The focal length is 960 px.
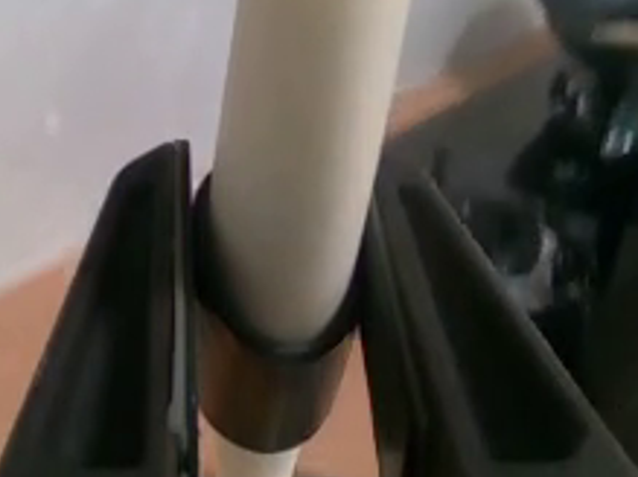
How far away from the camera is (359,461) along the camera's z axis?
0.602 meters

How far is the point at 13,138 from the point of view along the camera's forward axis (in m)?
0.770

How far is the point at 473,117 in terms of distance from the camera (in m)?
1.049

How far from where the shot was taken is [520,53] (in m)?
1.185

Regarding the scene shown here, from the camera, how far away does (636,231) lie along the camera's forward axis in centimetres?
85.1
